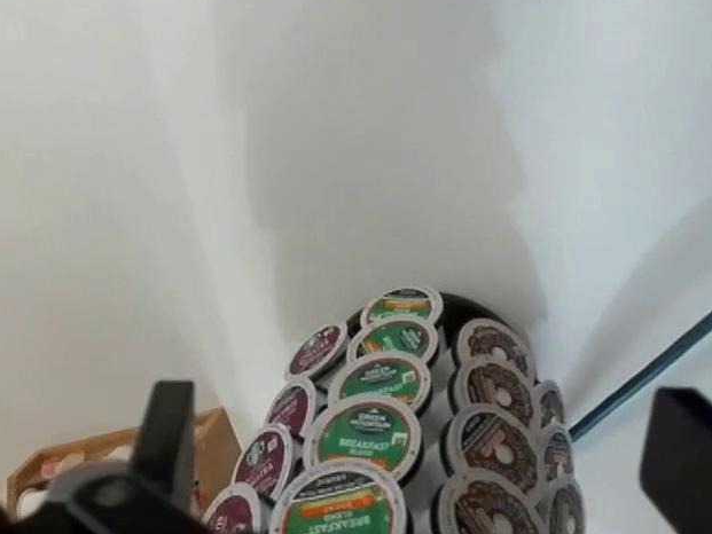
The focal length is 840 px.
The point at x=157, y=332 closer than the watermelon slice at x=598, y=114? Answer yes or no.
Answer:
Not in this picture
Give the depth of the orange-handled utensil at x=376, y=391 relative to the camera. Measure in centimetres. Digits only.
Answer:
Not in the image
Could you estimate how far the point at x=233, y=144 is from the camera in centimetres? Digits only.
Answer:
55.2
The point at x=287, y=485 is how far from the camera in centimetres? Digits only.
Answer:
38.5
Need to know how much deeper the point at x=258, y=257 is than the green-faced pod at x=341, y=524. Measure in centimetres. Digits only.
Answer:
21.7
